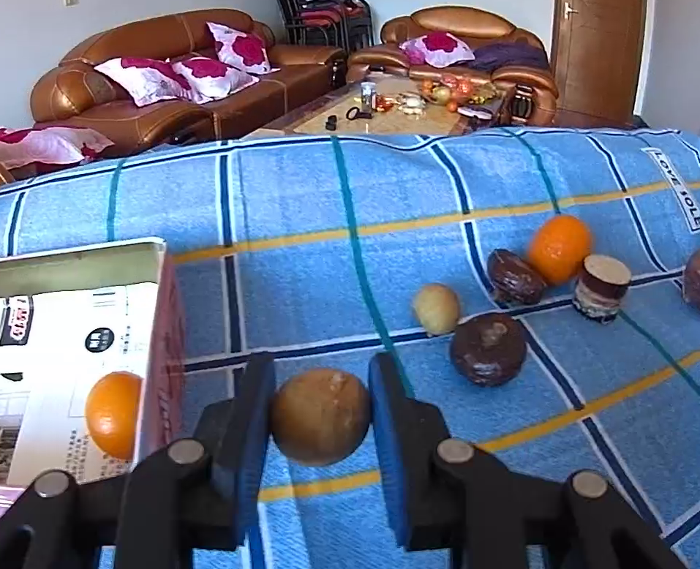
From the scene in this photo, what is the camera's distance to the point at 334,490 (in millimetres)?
166

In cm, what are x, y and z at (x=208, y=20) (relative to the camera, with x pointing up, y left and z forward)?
(180.1, 95.0, 257.6)

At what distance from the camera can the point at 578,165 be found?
1.042 feet

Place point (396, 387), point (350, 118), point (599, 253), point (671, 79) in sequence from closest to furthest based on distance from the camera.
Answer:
point (396, 387) → point (599, 253) → point (350, 118) → point (671, 79)

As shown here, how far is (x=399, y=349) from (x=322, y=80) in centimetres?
301.7

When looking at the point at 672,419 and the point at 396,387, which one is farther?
the point at 672,419

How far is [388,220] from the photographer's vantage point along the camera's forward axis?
11.20 inches

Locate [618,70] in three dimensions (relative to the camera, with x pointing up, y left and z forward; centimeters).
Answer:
(189.7, -251.9, 323.9)

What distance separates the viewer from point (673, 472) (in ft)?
0.511

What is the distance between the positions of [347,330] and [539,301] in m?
0.122

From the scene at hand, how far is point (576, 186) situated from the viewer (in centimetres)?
31.2

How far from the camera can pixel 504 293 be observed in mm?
253

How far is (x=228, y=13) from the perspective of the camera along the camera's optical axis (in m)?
2.752

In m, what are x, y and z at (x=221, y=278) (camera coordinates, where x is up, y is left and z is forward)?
(0.003, 0.078, 0.264)

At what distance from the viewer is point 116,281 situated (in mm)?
238

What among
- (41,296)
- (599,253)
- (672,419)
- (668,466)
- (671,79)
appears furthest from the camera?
(671,79)

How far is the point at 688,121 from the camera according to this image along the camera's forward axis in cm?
241.1

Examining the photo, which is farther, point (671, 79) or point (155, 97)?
point (671, 79)

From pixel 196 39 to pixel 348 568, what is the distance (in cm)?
300.1

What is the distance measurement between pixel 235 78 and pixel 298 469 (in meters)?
2.480

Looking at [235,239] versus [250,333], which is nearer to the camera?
[250,333]

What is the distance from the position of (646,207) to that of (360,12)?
3873 mm
